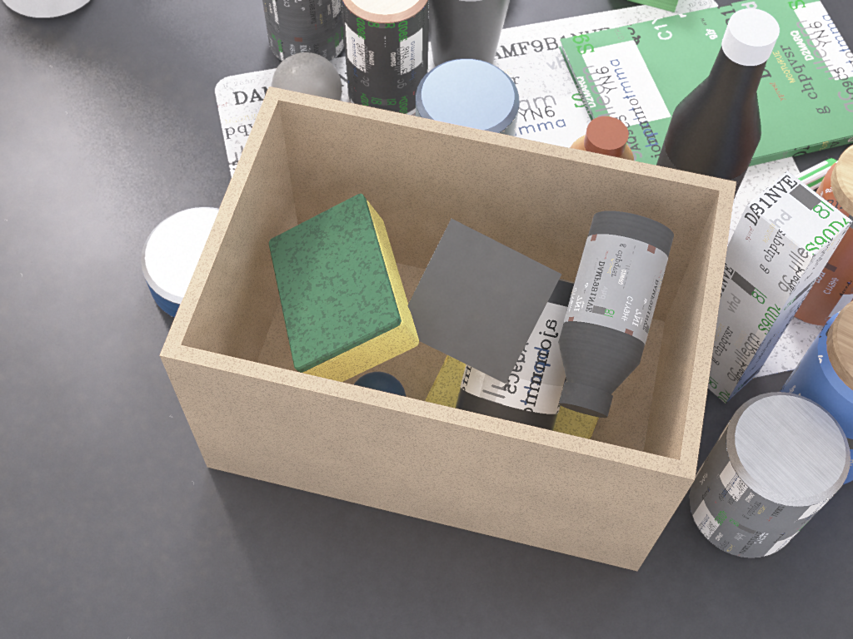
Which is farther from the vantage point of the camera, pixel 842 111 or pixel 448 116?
pixel 842 111

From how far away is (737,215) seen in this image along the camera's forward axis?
2.903 feet

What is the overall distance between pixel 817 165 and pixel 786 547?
313 millimetres

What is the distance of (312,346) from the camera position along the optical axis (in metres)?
0.67

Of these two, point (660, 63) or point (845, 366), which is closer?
point (845, 366)

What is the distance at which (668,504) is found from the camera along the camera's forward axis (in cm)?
63.5

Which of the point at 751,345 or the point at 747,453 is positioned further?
the point at 751,345

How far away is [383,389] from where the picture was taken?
761 millimetres

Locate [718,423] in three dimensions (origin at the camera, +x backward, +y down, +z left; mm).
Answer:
(-799, 74, -207)

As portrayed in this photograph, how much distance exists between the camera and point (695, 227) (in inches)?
28.57

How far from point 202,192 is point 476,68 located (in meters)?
0.24

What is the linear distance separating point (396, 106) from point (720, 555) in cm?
42.4

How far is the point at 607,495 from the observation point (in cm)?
64.5

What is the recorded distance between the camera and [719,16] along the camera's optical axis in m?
0.97

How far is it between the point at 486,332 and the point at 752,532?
0.21 m

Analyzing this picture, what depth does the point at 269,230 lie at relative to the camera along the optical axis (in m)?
0.77

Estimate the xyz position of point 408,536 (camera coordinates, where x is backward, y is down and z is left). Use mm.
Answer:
(-756, 146, 12)
